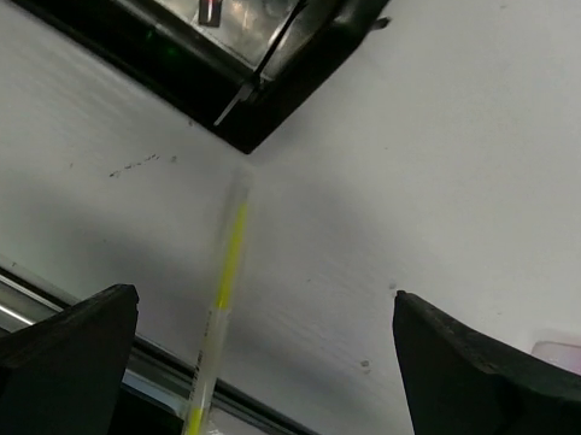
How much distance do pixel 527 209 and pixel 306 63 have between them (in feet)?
0.490

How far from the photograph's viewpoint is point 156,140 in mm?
185

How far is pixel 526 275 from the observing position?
0.230m

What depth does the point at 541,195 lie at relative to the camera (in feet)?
0.720

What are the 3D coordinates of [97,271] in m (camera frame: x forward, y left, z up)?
(0.195, 0.081, -0.023)

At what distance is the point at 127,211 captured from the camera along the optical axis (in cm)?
19.1

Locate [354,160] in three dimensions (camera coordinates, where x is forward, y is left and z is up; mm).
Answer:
(201, -27, 23)

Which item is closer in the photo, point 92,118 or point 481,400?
point 481,400

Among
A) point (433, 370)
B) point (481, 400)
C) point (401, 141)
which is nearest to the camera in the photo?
point (481, 400)

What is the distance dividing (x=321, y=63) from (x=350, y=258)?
11.2cm

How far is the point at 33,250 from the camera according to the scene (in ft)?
0.619

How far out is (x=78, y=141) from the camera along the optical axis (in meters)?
0.181

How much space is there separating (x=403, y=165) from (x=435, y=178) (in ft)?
0.055

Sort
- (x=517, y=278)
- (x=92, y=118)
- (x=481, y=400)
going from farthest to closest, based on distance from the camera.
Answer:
(x=517, y=278) → (x=92, y=118) → (x=481, y=400)

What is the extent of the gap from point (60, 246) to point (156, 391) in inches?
3.06

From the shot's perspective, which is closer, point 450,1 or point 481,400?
point 481,400

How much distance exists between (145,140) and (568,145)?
0.601 feet

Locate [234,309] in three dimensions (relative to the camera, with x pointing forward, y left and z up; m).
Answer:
(0.210, 0.025, -0.041)

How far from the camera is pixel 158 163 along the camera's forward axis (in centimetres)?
18.8

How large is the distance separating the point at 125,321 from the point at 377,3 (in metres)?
0.109

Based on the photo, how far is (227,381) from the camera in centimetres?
21.9

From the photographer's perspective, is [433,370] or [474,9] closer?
[433,370]

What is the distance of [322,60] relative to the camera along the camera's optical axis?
11.7 centimetres
